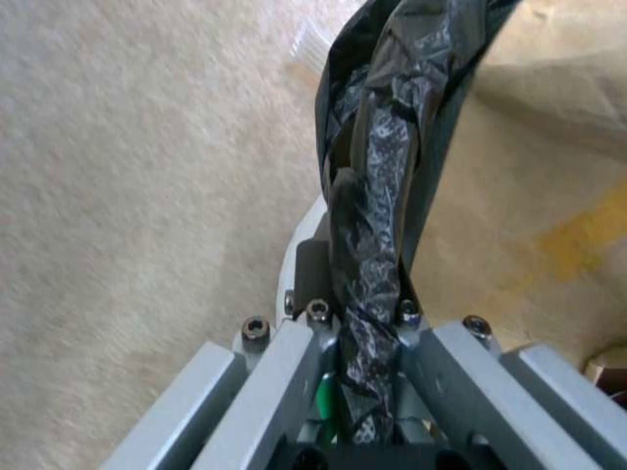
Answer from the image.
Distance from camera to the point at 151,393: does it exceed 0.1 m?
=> Yes.
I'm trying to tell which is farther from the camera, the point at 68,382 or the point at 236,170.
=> The point at 236,170.
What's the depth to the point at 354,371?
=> Approx. 0.091 m.
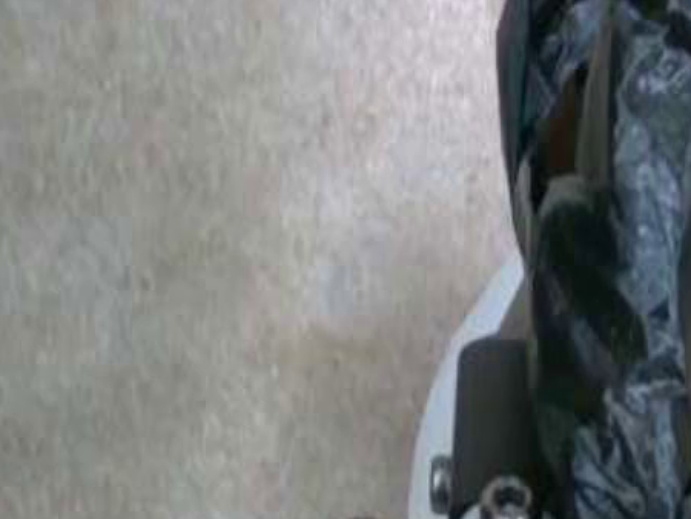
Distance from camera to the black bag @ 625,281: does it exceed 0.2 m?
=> No.
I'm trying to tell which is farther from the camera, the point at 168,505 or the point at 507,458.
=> The point at 168,505.
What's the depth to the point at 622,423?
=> Approx. 0.085 m.
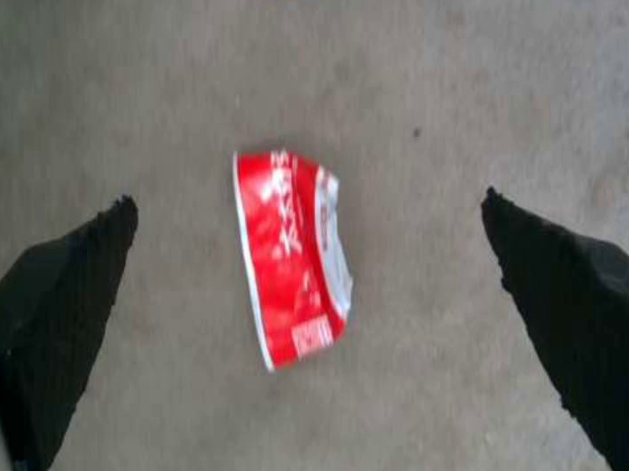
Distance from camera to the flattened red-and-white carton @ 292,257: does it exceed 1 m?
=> No.
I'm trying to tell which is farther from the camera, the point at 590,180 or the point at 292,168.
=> The point at 590,180.
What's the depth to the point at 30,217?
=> Approx. 0.393 m.
